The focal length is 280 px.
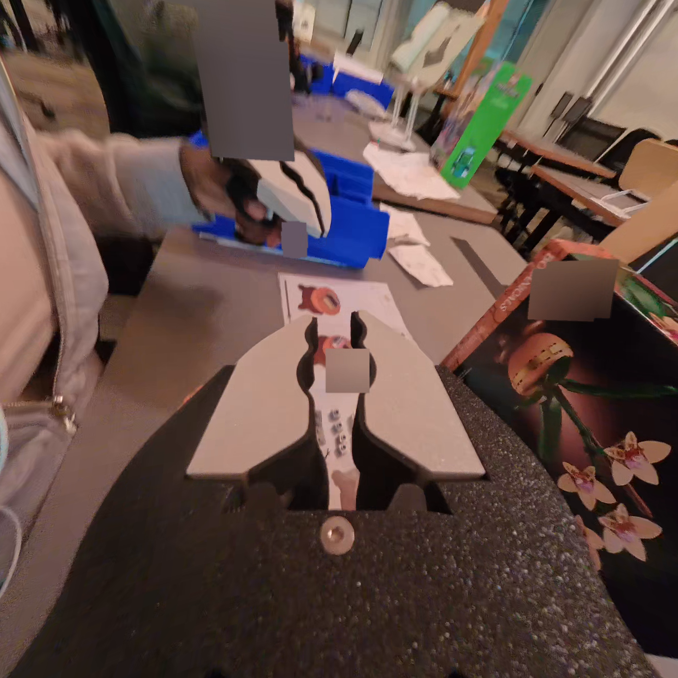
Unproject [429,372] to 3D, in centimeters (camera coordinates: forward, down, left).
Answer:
(9.1, 1.1, -2.9)

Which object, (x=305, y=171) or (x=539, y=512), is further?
(x=305, y=171)

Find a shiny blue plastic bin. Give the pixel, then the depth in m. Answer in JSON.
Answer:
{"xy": [352, 235], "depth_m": 0.417}

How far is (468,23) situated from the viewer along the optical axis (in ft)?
2.522

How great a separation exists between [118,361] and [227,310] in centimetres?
12.0

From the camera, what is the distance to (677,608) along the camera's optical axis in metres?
0.160

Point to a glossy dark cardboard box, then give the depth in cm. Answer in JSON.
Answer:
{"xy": [550, 422], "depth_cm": 23.6}

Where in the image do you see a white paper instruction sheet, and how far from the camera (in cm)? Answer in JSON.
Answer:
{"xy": [370, 301], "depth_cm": 43.1}

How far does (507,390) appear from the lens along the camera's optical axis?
0.278m

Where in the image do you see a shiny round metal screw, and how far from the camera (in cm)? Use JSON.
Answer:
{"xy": [337, 535], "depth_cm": 5.2}

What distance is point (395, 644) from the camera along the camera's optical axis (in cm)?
3.8

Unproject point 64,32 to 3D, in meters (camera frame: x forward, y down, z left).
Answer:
(3.085, -3.327, 2.978)

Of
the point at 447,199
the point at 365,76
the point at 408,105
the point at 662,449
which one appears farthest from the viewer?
the point at 408,105

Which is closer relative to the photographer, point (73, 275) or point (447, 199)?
point (73, 275)

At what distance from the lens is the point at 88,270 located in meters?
0.213

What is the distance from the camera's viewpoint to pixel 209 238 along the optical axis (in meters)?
0.425

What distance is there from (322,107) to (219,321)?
115.6cm

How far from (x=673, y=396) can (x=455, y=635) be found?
22.3cm

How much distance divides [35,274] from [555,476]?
1.288 ft

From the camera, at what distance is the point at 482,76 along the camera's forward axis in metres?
0.724

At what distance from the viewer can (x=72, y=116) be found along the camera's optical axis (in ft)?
6.781
